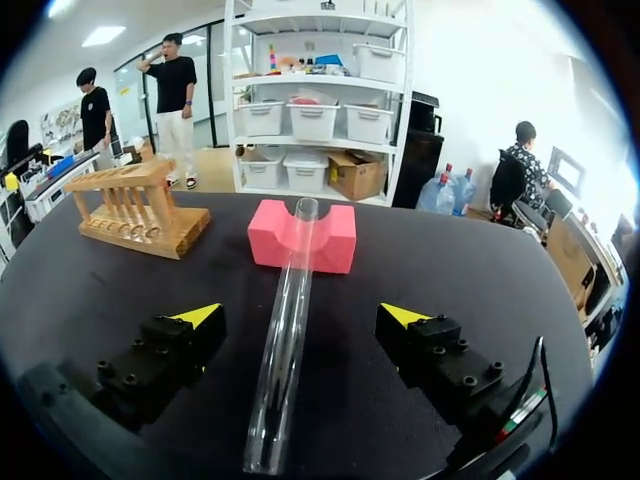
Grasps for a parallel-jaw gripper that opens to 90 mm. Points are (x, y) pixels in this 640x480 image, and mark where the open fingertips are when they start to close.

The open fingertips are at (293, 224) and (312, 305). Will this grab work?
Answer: No

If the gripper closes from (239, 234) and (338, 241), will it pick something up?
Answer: No

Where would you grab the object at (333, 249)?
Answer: [[247, 251], [356, 254]]

